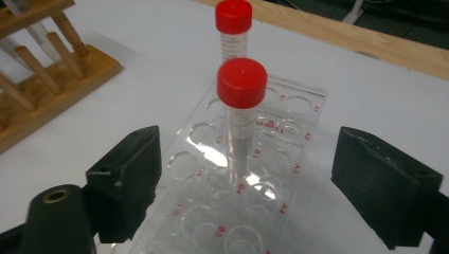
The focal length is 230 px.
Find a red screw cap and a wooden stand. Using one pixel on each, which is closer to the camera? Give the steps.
Red screw cap: pixel (241, 73), depth ≈ 9.2 cm
Wooden stand: pixel (35, 100), depth ≈ 24.8 cm
Compare the depths: 9.2 < 24.8
Closer: red screw cap
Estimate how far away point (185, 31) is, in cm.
34.1
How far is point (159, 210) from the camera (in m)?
0.120
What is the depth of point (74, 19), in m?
0.378
